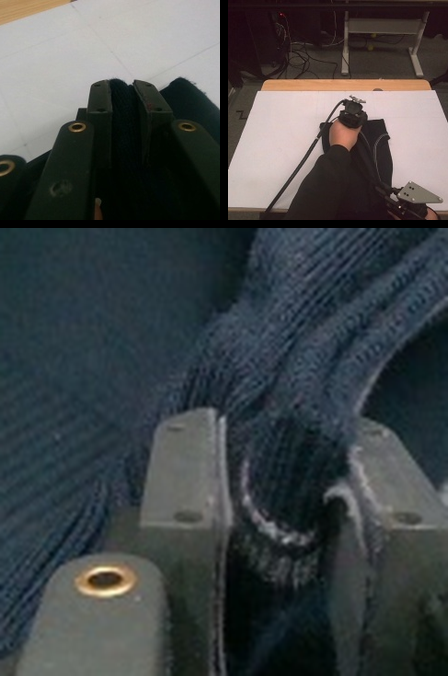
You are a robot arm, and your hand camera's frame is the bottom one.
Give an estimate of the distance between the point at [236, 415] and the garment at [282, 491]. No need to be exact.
About 19 mm
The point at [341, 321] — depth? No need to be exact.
About 119 mm
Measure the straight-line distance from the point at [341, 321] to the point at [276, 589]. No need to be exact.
About 47 mm
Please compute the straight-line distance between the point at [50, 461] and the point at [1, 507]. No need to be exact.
About 18 mm
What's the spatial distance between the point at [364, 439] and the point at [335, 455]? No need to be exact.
About 6 mm
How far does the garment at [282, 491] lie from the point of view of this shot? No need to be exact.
About 103 mm
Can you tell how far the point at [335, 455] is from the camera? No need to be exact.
About 101 mm
